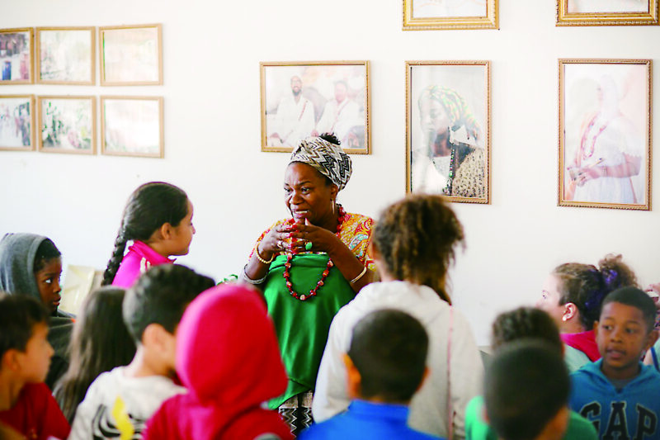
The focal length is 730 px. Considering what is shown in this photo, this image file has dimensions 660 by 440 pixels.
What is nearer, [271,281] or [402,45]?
[271,281]

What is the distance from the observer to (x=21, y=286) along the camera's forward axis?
2.87 meters

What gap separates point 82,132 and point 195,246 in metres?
1.15

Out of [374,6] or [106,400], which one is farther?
[374,6]

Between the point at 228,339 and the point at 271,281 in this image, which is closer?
the point at 228,339

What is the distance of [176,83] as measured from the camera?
15.4ft

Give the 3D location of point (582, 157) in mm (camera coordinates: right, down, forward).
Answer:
(1314, -326, 3783)

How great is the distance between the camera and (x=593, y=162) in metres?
3.76

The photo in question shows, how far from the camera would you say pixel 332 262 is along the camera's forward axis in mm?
2857

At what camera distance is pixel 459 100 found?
400 centimetres

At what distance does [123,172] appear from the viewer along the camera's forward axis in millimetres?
4941

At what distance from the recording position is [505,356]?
5.35 ft

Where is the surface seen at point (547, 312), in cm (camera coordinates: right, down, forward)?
(60, 25, 200)

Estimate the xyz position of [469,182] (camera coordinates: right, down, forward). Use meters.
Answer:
(0.78, -0.21, 4.05)

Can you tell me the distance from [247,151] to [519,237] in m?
1.75

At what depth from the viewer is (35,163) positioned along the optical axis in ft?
17.1

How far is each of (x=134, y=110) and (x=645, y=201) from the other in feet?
10.4

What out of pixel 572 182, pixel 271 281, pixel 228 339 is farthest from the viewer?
pixel 572 182

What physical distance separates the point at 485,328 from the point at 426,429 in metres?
2.14

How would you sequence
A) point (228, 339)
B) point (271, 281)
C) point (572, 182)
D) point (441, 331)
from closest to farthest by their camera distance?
point (228, 339) < point (441, 331) < point (271, 281) < point (572, 182)

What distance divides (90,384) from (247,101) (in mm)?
2684

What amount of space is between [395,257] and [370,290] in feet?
0.41

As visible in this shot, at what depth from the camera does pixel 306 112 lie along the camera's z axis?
4.37 m
